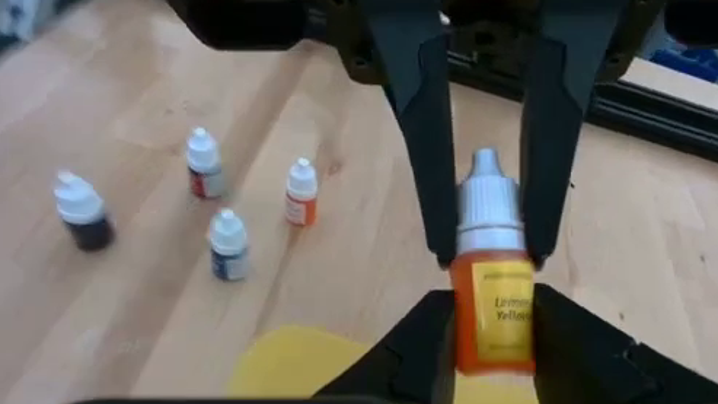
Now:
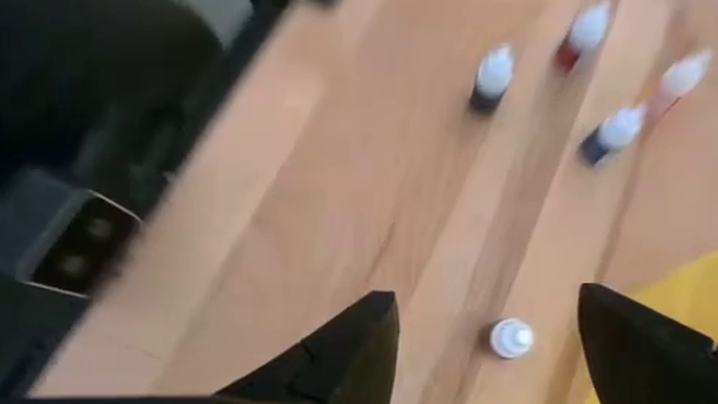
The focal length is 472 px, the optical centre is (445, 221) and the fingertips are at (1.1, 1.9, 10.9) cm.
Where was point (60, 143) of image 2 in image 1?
out of view
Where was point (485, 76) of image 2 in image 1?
[62, 204]
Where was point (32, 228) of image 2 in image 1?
out of view
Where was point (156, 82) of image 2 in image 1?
out of view
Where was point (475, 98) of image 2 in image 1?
[74, 229]
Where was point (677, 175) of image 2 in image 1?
[326, 273]
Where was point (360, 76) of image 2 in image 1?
out of view
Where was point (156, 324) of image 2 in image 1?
out of view
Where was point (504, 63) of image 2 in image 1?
[81, 186]
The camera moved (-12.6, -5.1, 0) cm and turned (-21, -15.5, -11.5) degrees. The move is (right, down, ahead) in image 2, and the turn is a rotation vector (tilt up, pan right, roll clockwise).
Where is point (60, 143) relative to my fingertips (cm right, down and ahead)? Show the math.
Match in image 1: out of view, so can't triangulate
Depth by eye ≈ 22.3 cm
Right of the camera ≈ -18.4 cm
Down from the camera ≈ -3.7 cm
From the fingertips = (right, down, depth) - fingertips = (-18.4, -3.7, 22.3) - (1.1, 1.9, 10.9) = (-19.5, -5.6, 11.4) cm
Between the fingers? no
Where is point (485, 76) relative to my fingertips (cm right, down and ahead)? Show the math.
Match in image 1: (62, 204)
Lens distortion: small
Without the rotation = (62, 204) rotated by (21, 15.5, 11.5) degrees = (239, -24)
Disparity in x = 239 - 485 = -246 px
Pixels from centre = 239 - 445 = -206 px
Depth = (focal length · move right - pixels from centre · move ahead) / disparity = (472 · (-12.6) - (-206) · 0) / (-246) = (-5947.2 - 0) / (-246) = -5947.2 / (-246) = 24.2 cm
Right of the camera = (x - centre x) · depth / focal length = (485 - 445) · 24.2 / 472 = 2.1 cm
Down from the camera = (y - centre y) · depth / focal length = (76 - 221) · 24.2 / 472 = -7.4 cm
From the fingertips = (right, down, depth) - fingertips = (2.1, -7.4, 24.2) - (1.1, 1.9, 10.9) = (1.0, -9.3, 13.3) cm
Between the fingers? no
